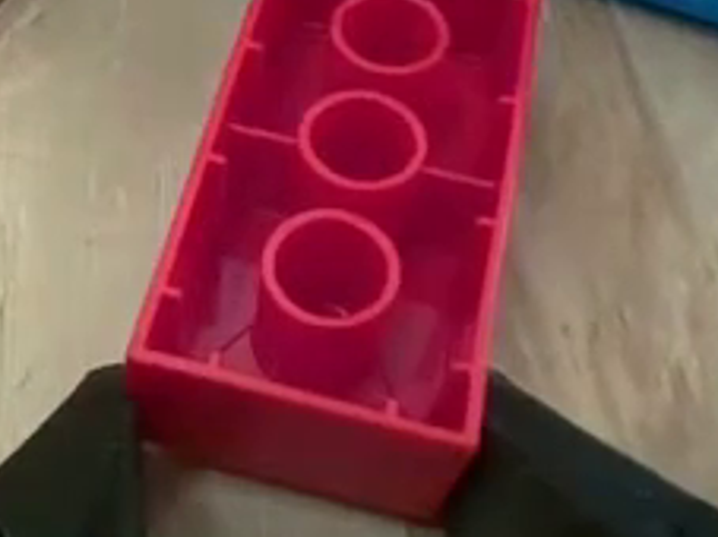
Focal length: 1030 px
Who's closer to the camera, point (640, 124) or point (257, 181)? Reply in plain English.

Between point (640, 124) and point (257, 181), the one that comes first in depth is point (257, 181).

Please tell me whether point (551, 64) or point (520, 349) is farther from the camera. Reply in plain English.

When point (551, 64) and point (520, 349) are compared by camera distance, the farther is point (551, 64).

camera to point (602, 99) distance pls
In cm, please. Reply in plain English.

Relative to the camera, point (602, 99) sits at a depth of 14.4 cm.

Along the viewing direction, how far away is point (684, 506)? In cm, please. Reply in plain English.

The distance from the camera to point (684, 506) is 7.8 cm.

What's the camera depth reading for point (381, 222)? In cm, please. Reply in plain English.

The z-distance from the camera to point (381, 222) is 11.0 cm.

I'd like to know the distance between point (520, 349) and point (257, 181). In cm, please. Reply in plain English.

The distance of point (520, 349) from point (257, 181) is about 3.6 cm.

